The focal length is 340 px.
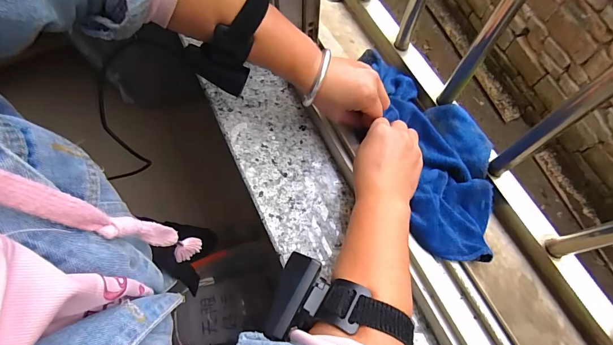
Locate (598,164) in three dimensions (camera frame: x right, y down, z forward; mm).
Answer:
(1380, -36, 1620)

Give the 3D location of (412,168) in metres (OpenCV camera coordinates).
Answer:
(0.108, -0.004, 0.350)

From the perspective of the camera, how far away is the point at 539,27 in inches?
69.00

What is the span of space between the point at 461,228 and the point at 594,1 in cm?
158.4

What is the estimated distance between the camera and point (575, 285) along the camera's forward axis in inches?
15.70

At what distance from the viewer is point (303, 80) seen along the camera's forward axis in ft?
1.18

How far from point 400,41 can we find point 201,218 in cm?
91.1

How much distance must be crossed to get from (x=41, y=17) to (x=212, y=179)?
1.01 meters

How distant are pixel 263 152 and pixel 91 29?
0.21 m

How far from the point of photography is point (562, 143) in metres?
1.84

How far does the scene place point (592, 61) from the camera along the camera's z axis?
4.919 feet

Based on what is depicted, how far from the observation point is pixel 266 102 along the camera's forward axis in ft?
1.50

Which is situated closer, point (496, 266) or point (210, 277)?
point (496, 266)

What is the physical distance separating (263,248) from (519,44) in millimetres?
1770

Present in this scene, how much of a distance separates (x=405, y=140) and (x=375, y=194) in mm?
73

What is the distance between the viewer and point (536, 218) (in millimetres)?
424

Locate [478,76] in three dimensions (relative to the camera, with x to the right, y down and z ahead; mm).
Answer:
(1006, -562, 2010)

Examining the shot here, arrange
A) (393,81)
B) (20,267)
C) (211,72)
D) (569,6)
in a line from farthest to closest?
(569,6)
(393,81)
(211,72)
(20,267)

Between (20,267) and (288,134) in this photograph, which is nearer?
(20,267)

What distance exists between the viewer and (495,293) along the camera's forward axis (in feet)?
1.26

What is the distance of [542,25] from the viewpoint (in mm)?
1742

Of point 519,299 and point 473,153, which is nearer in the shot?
point 519,299

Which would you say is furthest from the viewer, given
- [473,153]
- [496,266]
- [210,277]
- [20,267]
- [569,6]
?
[569,6]
